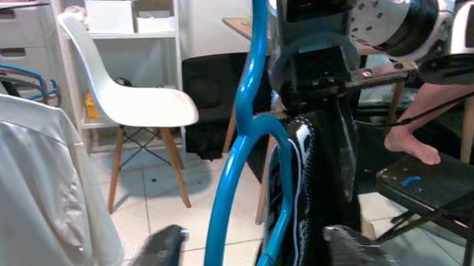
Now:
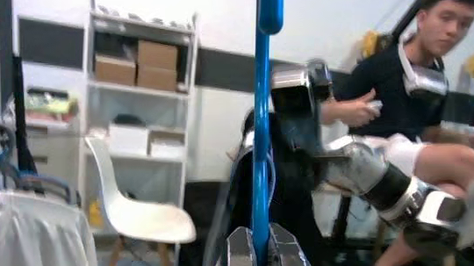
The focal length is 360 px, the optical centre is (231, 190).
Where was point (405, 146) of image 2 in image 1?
out of view
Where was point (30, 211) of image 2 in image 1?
out of view
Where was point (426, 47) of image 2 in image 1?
out of view
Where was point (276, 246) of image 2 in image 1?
on the gripper
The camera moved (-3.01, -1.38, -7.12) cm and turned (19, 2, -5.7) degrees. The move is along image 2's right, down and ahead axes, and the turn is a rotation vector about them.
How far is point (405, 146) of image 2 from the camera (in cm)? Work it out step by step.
Same point in image 1: out of view, so can't triangulate
Depth ≈ 120.2 cm
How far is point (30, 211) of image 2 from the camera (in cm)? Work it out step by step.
Same point in image 1: out of view, so can't triangulate
Depth ≈ 54.7 cm
